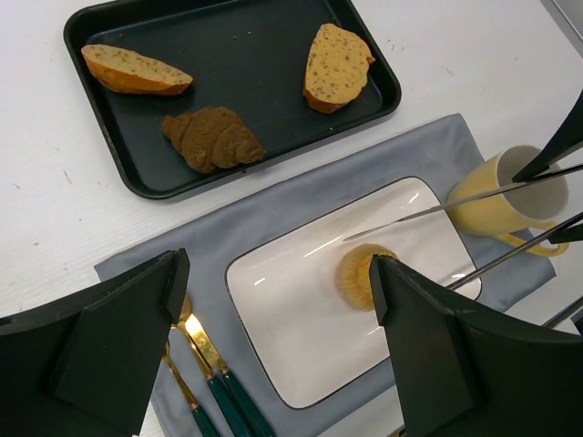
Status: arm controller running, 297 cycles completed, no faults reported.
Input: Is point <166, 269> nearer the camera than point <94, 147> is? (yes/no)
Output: Yes.
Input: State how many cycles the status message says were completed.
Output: 297 cycles
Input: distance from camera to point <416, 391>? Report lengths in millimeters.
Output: 102
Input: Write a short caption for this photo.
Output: A gripper hovers over a breakfast table with baked goods.
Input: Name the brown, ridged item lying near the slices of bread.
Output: It looks like a croissant.
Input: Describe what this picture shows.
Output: A gripper reaches over a table set with a white plate holding a small round pastry on a grey cloth, beside a yellow mug, green-handled cutlery and a dark tray of baked goods.
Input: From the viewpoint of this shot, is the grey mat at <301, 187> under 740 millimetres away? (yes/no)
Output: Yes.
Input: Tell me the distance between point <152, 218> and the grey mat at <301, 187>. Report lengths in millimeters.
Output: 159
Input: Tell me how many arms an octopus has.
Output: An octopus has eight arms.
